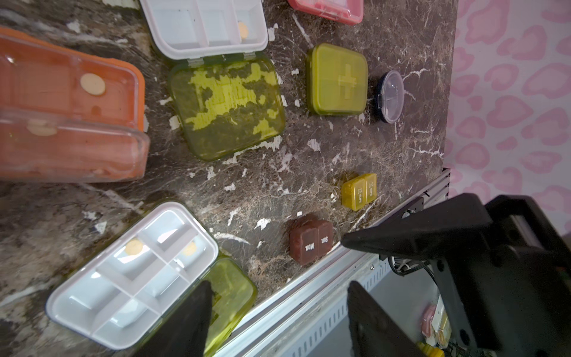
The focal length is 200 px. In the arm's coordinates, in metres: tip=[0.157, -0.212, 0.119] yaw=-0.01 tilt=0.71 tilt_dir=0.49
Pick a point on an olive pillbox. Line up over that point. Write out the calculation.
Olive pillbox: at (338, 80)
Going straight down, the gripper lands at: (205, 221)
Gap right in the picture ≈ 0.152 m
Gap up in the picture ≈ 0.134 m
Picture right, in the arm's axes = (cos(yaw), sin(yaw)) = (cos(-0.01), sin(-0.01)) = (1.000, -0.010)
Picture up, in the arm's axes = (-sin(yaw), cos(yaw)) = (0.010, 1.000)
Move = gap right * picture right + gap up * picture up = 0.152 * (1.000, -0.010) + 0.134 * (0.010, 1.000) = (0.153, 0.132) m
New position = tip + move = (0.157, -0.212) + (0.153, 0.132) = (0.310, -0.080) m
Length of the move = sqrt(0.153^2 + 0.132^2) = 0.202 m
Lined up before the move (within 0.02 m)? 0.202 >= 0.02, so no
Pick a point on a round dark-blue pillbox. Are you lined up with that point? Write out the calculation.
Round dark-blue pillbox: at (390, 96)
Going straight down, the gripper lands at: (205, 221)
Gap right in the picture ≈ 0.285 m
Gap up in the picture ≈ 0.135 m
Picture right, in the arm's axes = (cos(yaw), sin(yaw)) = (cos(-0.01), sin(-0.01)) = (1.000, -0.010)
Picture up, in the arm's axes = (-sin(yaw), cos(yaw)) = (0.010, 1.000)
Move = gap right * picture right + gap up * picture up = 0.285 * (1.000, -0.010) + 0.135 * (0.010, 1.000) = (0.286, 0.132) m
New position = tip + move = (0.157, -0.212) + (0.286, 0.132) = (0.443, -0.080) m
Length of the move = sqrt(0.286^2 + 0.132^2) = 0.315 m
Lined up (within 0.02 m)? 0.315 >= 0.02, so no
